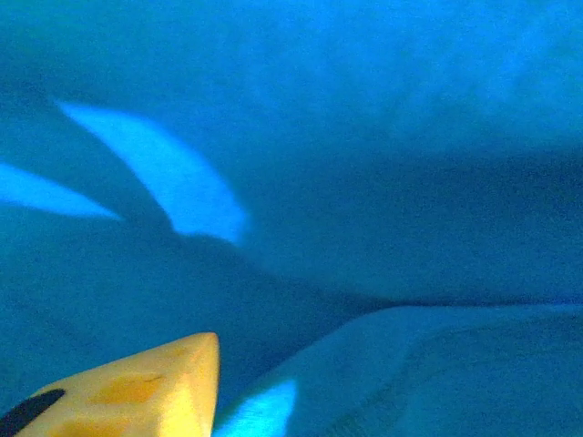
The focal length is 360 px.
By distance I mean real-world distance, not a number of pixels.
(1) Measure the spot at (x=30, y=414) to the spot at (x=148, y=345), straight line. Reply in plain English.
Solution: About 6.0 cm.
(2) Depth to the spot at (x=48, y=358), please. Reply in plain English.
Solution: Approximately 11.7 cm.
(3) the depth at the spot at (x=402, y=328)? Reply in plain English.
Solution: It's about 9.9 cm away.
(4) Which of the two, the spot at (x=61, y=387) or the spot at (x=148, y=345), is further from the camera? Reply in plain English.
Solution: That would be the spot at (x=148, y=345).
